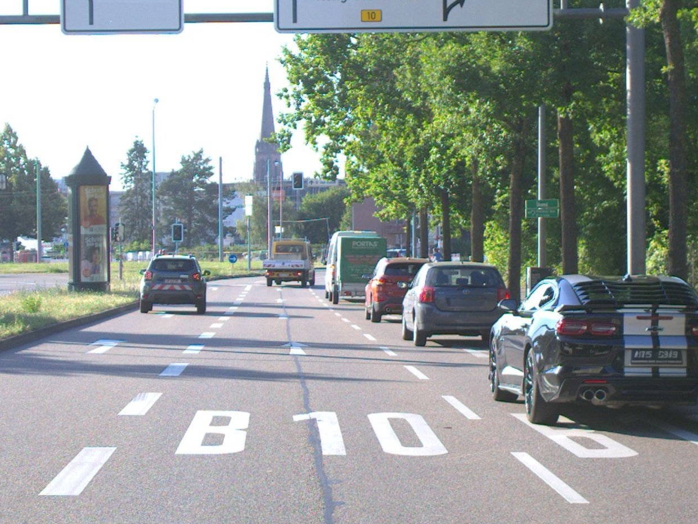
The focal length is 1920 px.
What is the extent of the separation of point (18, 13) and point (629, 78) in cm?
1305

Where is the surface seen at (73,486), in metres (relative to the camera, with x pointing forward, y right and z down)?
(12.25, -1.76, 1.43)

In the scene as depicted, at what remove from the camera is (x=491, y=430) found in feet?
54.4

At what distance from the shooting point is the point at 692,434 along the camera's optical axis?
16445 millimetres

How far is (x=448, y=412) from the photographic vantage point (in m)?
18.5

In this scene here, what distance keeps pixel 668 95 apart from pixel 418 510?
2689 centimetres

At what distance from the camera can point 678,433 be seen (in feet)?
53.9

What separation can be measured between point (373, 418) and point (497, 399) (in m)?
3.08

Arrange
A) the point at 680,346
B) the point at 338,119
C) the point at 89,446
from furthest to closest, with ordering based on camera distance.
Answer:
the point at 338,119 > the point at 680,346 > the point at 89,446

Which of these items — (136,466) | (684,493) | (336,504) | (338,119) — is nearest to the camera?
(336,504)

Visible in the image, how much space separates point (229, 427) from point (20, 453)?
2.65m

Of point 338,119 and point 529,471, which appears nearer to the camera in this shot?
point 529,471

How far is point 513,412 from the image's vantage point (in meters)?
18.5

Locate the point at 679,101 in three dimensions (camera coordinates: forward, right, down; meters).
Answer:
(37.54, 6.40, -3.09)

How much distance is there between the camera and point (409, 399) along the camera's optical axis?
1992cm

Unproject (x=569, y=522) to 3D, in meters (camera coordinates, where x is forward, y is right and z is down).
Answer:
(11.00, 1.26, 1.47)

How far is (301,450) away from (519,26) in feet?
69.4

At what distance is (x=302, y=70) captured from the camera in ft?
191

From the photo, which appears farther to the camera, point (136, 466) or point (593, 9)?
point (593, 9)

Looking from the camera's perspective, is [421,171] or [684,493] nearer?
[684,493]

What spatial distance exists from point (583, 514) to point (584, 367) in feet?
15.4

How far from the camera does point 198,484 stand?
40.8ft

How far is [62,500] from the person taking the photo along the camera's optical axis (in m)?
11.5
